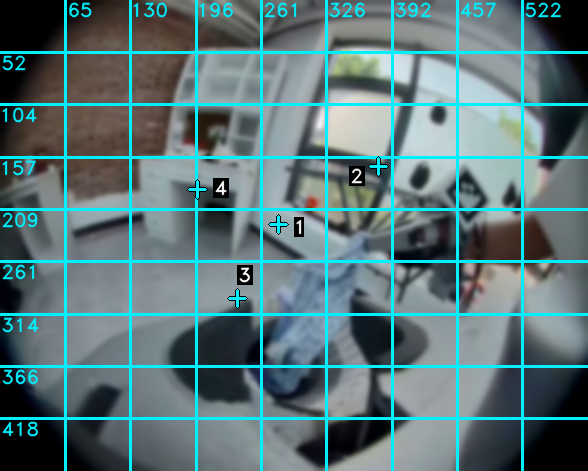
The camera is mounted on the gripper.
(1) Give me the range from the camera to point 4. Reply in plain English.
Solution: Around 126.1 centimeters.
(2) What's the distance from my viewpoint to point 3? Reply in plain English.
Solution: Roughly 82.8 centimeters.
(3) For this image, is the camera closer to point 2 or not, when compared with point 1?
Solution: yes
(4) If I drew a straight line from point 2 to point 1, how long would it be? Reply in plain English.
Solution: Somewhere around 110.1 centimeters.
